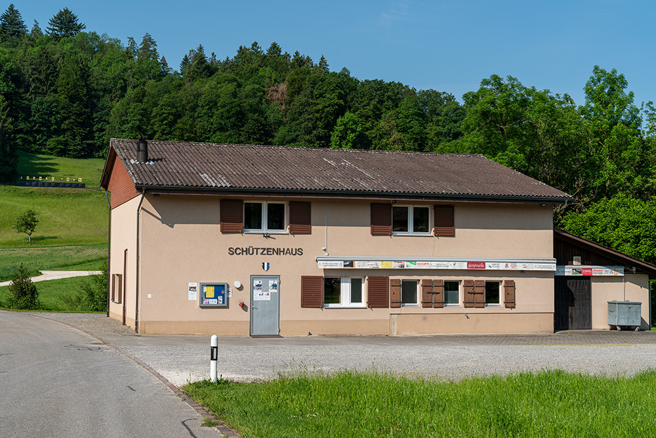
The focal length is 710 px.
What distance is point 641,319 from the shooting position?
88.8ft

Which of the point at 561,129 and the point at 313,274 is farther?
the point at 561,129

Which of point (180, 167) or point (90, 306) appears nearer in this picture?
point (180, 167)

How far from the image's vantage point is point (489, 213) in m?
25.3

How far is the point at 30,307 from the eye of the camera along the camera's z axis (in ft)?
112

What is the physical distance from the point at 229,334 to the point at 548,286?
38.2 ft

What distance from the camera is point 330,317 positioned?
23312 mm

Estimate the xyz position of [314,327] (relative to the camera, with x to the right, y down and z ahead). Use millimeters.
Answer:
(-438, 3525, 23156)

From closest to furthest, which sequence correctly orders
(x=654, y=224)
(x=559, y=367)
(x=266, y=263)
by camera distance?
(x=559, y=367)
(x=266, y=263)
(x=654, y=224)

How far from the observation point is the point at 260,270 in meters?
22.8

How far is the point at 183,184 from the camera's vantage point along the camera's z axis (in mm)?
21672

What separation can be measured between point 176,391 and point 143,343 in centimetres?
839

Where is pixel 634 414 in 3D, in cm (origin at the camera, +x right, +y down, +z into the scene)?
(397, 252, 920)

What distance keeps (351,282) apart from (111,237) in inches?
460

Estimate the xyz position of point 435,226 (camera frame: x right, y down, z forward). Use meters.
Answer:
(3.72, 0.25, 24.66)

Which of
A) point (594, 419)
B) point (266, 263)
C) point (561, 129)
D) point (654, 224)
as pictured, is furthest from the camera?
point (561, 129)

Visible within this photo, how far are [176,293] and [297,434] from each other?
14641 millimetres

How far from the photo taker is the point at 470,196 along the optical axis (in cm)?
2433

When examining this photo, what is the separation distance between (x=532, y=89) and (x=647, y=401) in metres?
36.2

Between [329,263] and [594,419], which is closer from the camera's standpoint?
[594,419]

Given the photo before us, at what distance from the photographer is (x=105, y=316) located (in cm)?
2961

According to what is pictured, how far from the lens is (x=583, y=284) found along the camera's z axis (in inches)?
1069

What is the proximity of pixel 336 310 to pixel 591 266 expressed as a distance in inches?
410
